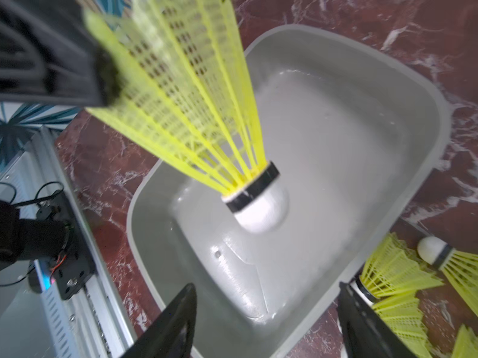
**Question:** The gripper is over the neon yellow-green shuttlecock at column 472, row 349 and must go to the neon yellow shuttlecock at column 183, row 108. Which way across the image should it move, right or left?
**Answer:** left

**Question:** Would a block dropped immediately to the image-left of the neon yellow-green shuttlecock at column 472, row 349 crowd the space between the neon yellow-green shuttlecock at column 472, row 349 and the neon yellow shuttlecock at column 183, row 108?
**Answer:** yes

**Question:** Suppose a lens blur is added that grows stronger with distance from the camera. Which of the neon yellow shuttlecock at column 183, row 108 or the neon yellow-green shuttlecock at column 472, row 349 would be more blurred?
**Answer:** the neon yellow-green shuttlecock

